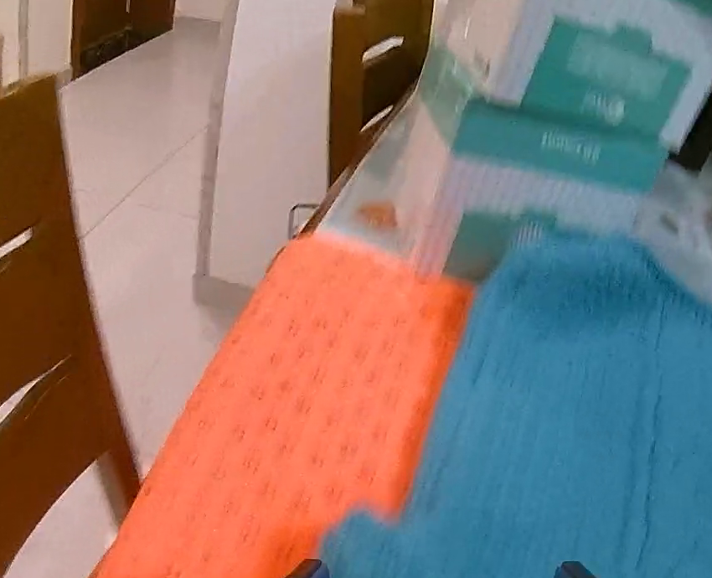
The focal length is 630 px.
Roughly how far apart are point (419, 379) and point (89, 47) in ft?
9.786

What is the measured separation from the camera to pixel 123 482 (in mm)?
550

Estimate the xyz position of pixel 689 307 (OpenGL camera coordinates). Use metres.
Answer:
(0.272, -0.006, -0.468)

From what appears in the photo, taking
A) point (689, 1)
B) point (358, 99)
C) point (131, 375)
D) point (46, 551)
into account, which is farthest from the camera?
point (131, 375)

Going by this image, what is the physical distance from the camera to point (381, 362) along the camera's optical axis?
1.283 feet

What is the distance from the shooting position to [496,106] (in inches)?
15.25

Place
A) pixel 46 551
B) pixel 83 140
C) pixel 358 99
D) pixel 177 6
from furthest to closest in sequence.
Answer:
1. pixel 177 6
2. pixel 83 140
3. pixel 46 551
4. pixel 358 99

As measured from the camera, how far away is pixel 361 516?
0.233 meters

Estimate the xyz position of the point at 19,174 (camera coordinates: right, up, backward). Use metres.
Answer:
(-0.228, 0.087, -0.381)

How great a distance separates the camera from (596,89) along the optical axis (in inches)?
14.79

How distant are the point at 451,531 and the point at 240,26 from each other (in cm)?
110.5

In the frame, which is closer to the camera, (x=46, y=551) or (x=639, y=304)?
(x=639, y=304)

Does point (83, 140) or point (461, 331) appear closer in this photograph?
point (461, 331)

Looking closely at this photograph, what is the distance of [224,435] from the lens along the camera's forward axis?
1.069 feet

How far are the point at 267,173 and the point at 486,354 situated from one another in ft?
3.299

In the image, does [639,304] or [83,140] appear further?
[83,140]

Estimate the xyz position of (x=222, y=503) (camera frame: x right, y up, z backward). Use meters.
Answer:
(-0.068, -0.102, -0.293)

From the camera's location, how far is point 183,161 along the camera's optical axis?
2.086 metres

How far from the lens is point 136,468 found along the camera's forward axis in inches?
21.95

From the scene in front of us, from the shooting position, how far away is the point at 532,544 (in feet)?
0.925

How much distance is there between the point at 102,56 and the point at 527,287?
9.804ft

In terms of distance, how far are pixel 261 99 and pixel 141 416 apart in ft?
2.249

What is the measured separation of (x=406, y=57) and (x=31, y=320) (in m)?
0.697
